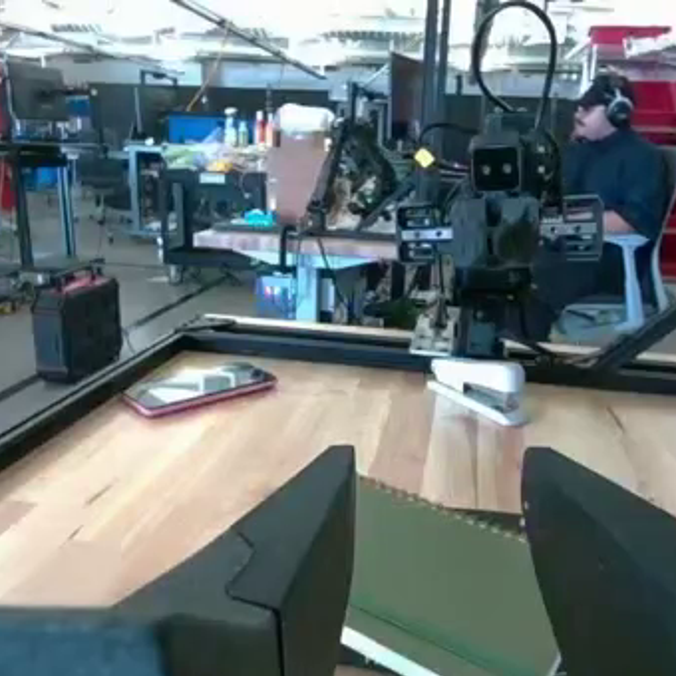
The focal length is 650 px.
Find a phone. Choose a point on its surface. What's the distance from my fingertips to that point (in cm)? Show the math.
Where the fingertips would meet: pixel (439, 475), depth ≈ 11.0 cm
Phone: pixel (187, 388), depth ≈ 67.5 cm
Forward = object depth − fingertip depth = 67.5 − 11.0 = 56.5 cm
Right of the fingertips ≈ -21.1 cm
Down from the fingertips ≈ 0.8 cm
Total distance = √(forward² + right² + down²) = √(56.5² + (-21.1)² + 0.8²) = 60.3 cm
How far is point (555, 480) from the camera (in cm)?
9.1
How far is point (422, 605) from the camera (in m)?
0.336
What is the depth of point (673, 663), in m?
0.063
